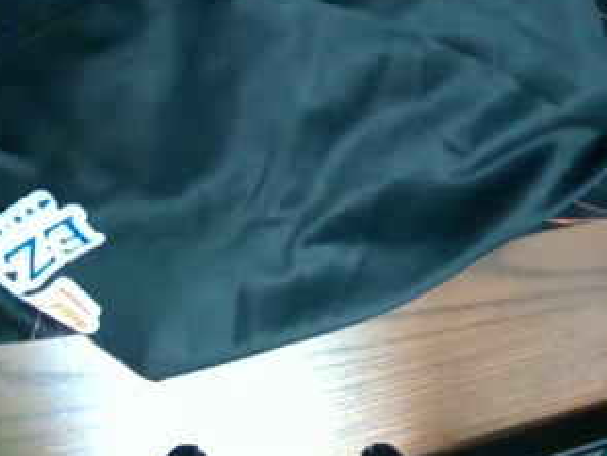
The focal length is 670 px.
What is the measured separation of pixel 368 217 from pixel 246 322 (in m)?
0.05

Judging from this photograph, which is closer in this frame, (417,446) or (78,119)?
(78,119)

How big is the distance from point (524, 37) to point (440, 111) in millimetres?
31

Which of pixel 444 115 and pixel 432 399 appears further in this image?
pixel 432 399

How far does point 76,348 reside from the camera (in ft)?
0.79

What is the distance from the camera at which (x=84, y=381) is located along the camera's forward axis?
25.2cm

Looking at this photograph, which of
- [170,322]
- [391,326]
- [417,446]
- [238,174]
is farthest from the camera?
[417,446]

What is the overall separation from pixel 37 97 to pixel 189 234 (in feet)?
0.18

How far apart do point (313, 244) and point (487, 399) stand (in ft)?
0.66

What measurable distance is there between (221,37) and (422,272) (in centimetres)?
10.5

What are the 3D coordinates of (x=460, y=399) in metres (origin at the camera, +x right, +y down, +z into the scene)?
(0.084, 0.092, 0.354)

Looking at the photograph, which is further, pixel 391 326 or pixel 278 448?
pixel 278 448

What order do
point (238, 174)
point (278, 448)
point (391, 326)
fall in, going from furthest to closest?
point (278, 448), point (391, 326), point (238, 174)

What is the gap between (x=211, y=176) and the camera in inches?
7.15

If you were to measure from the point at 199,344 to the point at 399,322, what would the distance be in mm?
106

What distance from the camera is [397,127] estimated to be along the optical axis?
7.65 inches

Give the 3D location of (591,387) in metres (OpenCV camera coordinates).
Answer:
(0.170, 0.095, 0.395)

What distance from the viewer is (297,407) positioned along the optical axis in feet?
1.01

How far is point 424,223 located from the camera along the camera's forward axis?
0.22m

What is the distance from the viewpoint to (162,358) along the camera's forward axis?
0.713 ft

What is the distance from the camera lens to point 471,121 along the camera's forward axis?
0.662 ft

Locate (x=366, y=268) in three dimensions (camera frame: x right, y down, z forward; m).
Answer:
(0.021, 0.014, 0.221)

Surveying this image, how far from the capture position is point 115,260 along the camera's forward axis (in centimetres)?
18.4
